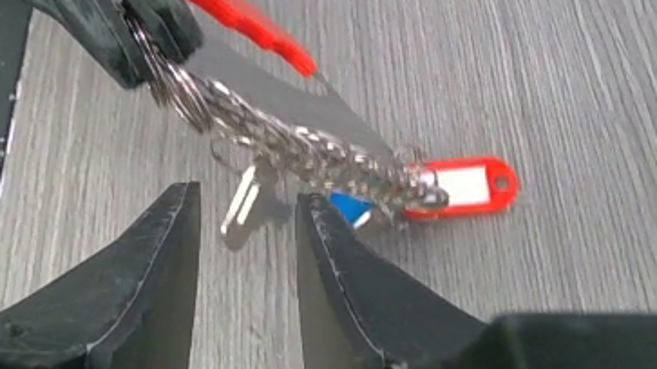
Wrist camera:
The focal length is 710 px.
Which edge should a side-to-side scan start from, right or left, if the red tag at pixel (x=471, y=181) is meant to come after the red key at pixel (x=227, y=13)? left
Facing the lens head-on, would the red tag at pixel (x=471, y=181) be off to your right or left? left
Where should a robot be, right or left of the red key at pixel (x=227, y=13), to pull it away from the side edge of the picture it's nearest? right
